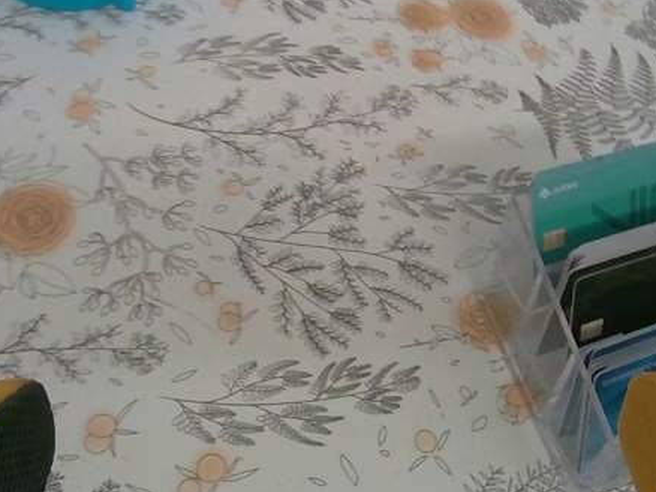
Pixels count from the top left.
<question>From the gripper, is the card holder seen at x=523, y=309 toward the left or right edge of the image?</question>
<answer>right</answer>
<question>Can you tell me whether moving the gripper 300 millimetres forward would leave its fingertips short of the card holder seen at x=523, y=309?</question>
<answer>no</answer>
